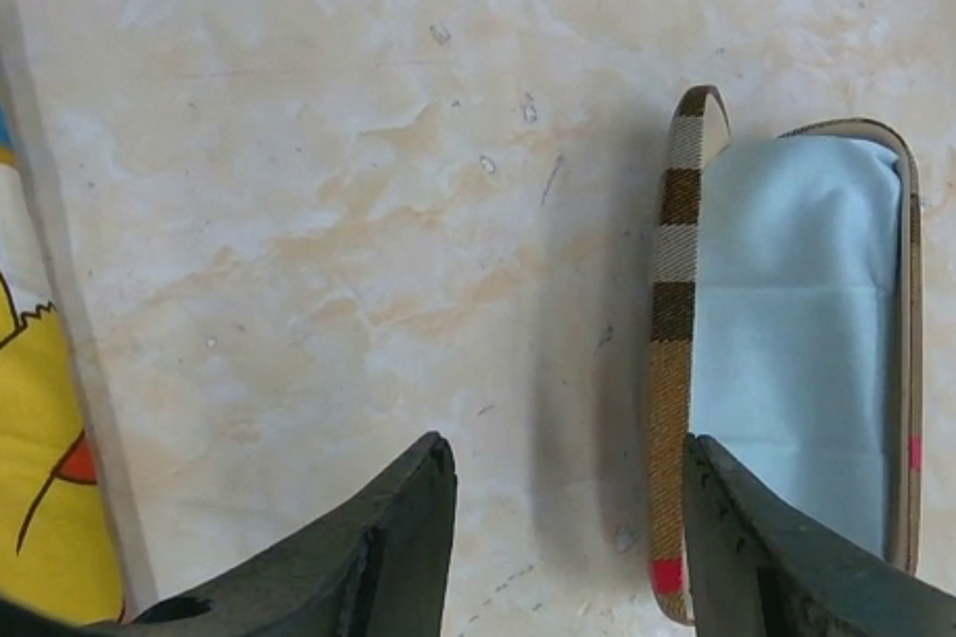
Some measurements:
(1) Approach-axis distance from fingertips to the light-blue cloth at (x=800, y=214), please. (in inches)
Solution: 4.7 in in the pointing direction.
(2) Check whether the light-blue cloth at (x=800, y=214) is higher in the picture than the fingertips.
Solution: Yes.
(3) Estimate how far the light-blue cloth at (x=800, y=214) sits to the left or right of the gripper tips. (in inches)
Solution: I'd say 2.9 in to the right.
